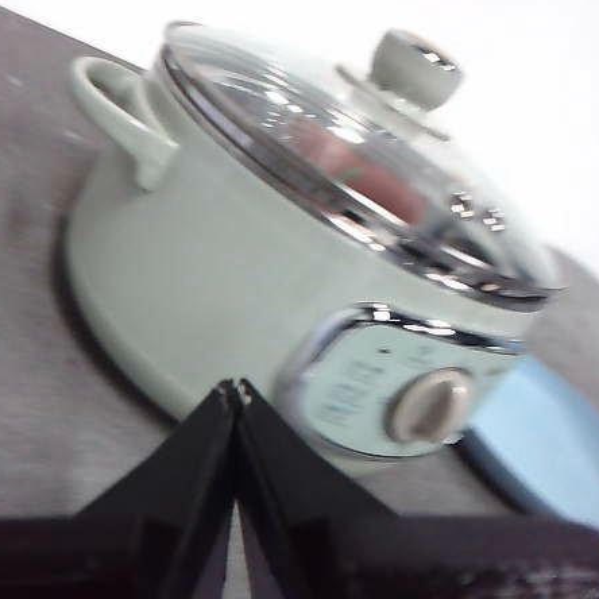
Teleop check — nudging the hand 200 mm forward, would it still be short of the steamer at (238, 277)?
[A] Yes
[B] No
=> B
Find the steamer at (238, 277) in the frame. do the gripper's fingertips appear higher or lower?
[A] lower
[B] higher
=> A
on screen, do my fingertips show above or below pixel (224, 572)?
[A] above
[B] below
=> A
